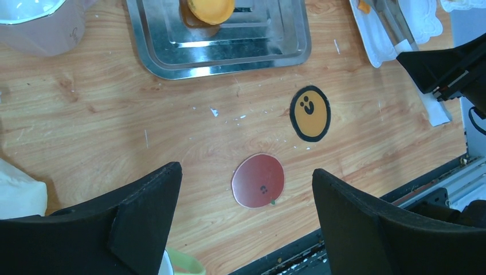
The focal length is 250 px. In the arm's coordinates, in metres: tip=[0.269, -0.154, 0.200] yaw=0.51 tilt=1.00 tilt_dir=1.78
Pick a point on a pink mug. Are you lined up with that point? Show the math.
Pink mug: pixel (41, 23)
Spot straight below the gripper: (186, 160)
Error right in the image ≈ -0.126 m
Error up in the image ≈ 0.100 m
Image right, in the arm's axes = (cos(yaw), sin(yaw)) = (cos(0.51), sin(0.51)) = (0.873, 0.488)
Image up, in the arm's axes = (-sin(yaw), cos(yaw)) = (-0.488, 0.873)
Move = error right · image right + error up · image up = -0.126 · (0.873, 0.488) + 0.100 · (-0.488, 0.873) = (-0.159, 0.026) m
New position = tip + move = (0.269, -0.154) + (-0.159, 0.026) = (0.110, -0.128) m
Distance to move = √((-0.159)² + 0.026²) = 0.161 m
Lined up (within 0.02 m)? 0.161 ≥ 0.02, so no
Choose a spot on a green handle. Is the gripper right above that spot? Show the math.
Green handle: pixel (183, 260)
Spot straight below the gripper: (186, 160)
Error right in the image ≈ -0.012 m
Error up in the image ≈ -0.100 m
Image right, in the arm's axes = (cos(yaw), sin(yaw)) = (cos(0.51), sin(0.51)) = (0.873, 0.488)
Image up, in the arm's axes = (-sin(yaw), cos(yaw)) = (-0.488, 0.873)
Move = error right · image right + error up · image up = -0.012 · (0.873, 0.488) + (-0.100) · (-0.488, 0.873) = (0.038, -0.093) m
New position = tip + move = (0.269, -0.154) + (0.038, -0.093) = (0.307, -0.247) m
Distance to move = √(0.038² + (-0.093)²) = 0.100 m
Lined up (within 0.02 m)? 0.100 ≥ 0.02, so no
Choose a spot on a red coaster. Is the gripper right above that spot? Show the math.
Red coaster: pixel (258, 177)
Spot straight below the gripper: (186, 160)
Error right in the image ≈ 0.107 m
Error up in the image ≈ -0.024 m
Image right, in the arm's axes = (cos(yaw), sin(yaw)) = (cos(0.51), sin(0.51)) = (0.873, 0.488)
Image up, in the arm's axes = (-sin(yaw), cos(yaw)) = (-0.488, 0.873)
Move = error right · image right + error up · image up = 0.107 · (0.873, 0.488) + (-0.024) · (-0.488, 0.873) = (0.105, 0.031) m
New position = tip + move = (0.269, -0.154) + (0.105, 0.031) = (0.374, -0.123) m
Distance to move = √(0.105² + 0.031²) = 0.109 m
Lined up (within 0.02 m)? 0.109 ≥ 0.02, so no
